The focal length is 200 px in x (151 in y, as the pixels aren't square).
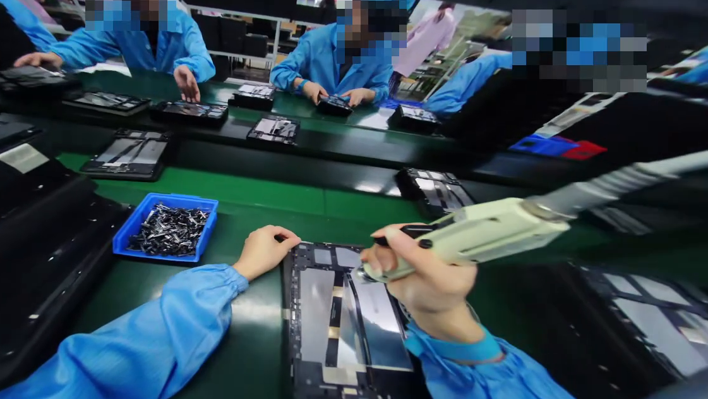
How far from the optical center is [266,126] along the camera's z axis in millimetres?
656

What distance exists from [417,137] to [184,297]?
3.686ft

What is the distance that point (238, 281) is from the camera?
204mm

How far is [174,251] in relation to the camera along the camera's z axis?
21.7cm

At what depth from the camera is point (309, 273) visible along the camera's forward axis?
0.300m

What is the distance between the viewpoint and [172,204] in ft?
0.847

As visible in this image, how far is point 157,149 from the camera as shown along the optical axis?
0.363 m

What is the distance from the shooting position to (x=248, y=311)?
23.6 cm

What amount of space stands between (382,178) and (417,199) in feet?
0.386

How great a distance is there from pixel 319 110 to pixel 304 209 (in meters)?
0.761

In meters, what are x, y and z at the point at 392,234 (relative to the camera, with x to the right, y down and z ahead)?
(0.028, 0.038, 0.187)

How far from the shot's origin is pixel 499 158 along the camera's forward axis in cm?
118.0

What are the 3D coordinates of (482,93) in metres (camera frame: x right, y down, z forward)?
(0.442, -0.539, 1.086)

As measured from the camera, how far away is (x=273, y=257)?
0.844ft

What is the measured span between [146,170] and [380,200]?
22.63 inches

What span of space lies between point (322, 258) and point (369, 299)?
142 mm

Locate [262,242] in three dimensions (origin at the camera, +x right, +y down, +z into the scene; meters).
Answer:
(-0.123, 0.082, 0.262)
